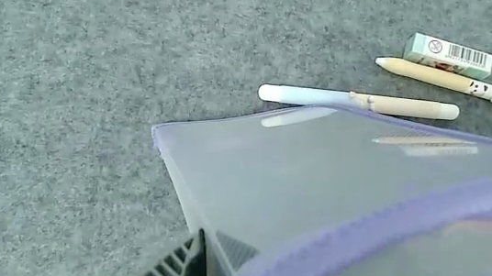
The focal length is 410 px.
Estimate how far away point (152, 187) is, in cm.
27.6
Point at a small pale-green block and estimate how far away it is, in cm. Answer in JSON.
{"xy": [449, 56], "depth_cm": 29.1}
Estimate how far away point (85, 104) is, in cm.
28.1
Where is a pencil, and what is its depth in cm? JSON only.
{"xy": [458, 87], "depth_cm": 29.9}
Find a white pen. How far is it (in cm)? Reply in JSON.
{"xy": [357, 102], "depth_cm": 29.2}
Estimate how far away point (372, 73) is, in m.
0.302
